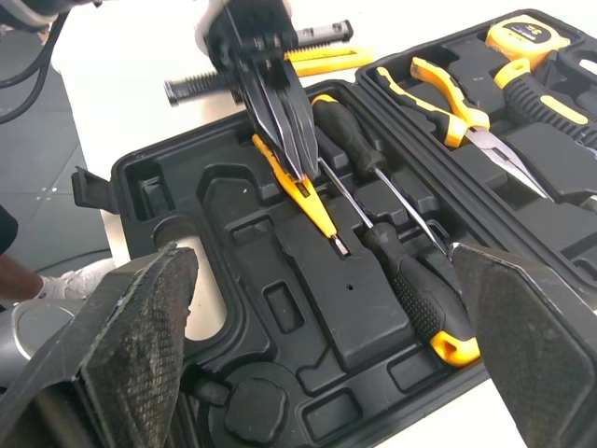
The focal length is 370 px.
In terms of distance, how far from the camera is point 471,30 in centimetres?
30.9

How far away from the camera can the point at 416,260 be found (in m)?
0.199

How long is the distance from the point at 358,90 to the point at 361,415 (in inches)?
8.78

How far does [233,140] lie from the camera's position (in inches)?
10.63

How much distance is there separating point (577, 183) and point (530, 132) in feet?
0.149

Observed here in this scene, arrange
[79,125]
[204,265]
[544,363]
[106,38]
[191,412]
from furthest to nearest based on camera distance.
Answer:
[106,38], [79,125], [204,265], [191,412], [544,363]

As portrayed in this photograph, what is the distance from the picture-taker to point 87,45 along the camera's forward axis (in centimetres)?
42.5

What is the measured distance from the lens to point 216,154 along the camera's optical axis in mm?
264

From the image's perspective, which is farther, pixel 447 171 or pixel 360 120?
pixel 360 120

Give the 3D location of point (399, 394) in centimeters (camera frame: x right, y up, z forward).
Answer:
(4.8, -7.8, 16.7)

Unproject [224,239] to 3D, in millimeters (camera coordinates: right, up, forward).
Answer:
(-44, -9, 229)

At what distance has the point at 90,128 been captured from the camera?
0.330 metres

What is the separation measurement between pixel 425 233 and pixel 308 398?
11.0 cm

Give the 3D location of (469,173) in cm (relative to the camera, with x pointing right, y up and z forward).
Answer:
(10.5, 3.1, 22.0)

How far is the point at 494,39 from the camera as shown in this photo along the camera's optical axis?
0.969ft

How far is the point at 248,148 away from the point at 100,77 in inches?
8.87

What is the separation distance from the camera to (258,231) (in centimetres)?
23.5

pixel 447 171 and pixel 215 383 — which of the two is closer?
pixel 215 383

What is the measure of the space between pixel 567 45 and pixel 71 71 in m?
0.464

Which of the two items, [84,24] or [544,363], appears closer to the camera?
[544,363]

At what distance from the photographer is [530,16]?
0.317 m

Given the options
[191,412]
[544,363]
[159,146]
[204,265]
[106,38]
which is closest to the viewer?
[544,363]

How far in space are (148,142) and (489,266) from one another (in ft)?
0.955
